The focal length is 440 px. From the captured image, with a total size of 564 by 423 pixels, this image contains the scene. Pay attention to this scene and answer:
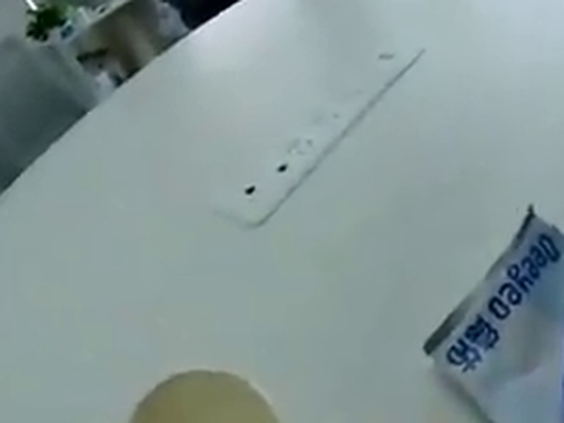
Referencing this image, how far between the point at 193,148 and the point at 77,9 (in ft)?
10.37

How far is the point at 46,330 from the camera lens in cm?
34.9

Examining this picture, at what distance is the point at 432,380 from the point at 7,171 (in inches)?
40.14

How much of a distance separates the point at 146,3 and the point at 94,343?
10.562 ft

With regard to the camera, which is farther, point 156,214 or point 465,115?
point 156,214

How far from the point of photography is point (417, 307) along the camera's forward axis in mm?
231

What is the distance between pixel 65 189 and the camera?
560 mm

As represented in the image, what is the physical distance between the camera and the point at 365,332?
233 mm

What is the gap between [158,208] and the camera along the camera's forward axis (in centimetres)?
41.4

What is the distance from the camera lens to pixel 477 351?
7.36 inches

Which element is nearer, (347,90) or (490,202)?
(490,202)

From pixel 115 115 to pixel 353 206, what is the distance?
54.1 centimetres

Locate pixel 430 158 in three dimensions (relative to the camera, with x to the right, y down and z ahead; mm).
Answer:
(111, -41, 316)

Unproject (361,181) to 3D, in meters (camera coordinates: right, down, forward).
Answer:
(0.060, -0.023, 0.327)

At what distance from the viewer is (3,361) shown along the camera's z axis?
1.123 ft

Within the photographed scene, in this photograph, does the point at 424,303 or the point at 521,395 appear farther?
the point at 424,303

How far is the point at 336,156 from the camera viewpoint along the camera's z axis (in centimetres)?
36.0

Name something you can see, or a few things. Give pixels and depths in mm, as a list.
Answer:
- long white strip [320, 137]: 391 mm
- white table [386, 162]: 332 mm
